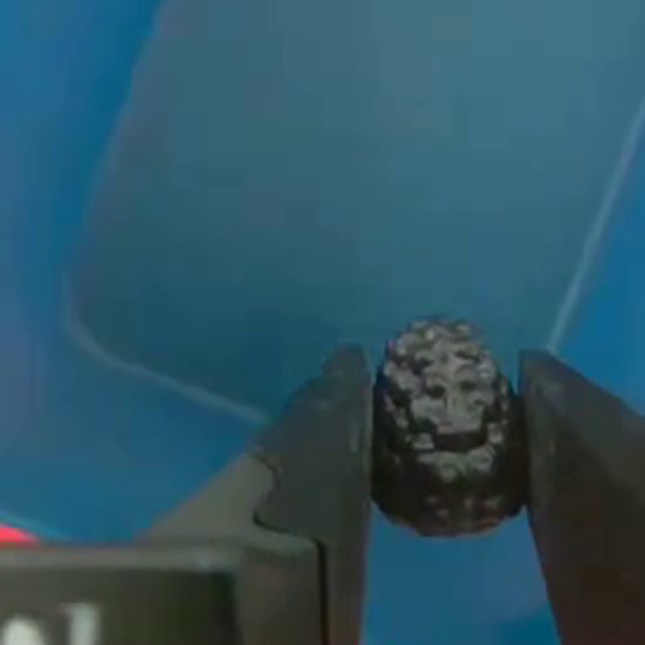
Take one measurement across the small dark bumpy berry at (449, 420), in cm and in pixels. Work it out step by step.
True span ≈ 2.8 cm
Edges: (449, 321), (449, 535)
Span in the image = 535 - 321 = 214 px
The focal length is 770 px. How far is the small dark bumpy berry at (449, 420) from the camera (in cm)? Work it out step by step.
Depth = focal length × true span / span in the image = 770 × 2.8 / 214 = 10.1 cm
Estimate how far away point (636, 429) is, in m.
0.08
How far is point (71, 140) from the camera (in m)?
0.16
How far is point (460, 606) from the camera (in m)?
0.13
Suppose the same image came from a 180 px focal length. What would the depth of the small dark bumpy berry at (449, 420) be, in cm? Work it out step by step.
Depth = focal length × true span / span in the image = 180 × 2.8 / 214 = 2.4 cm
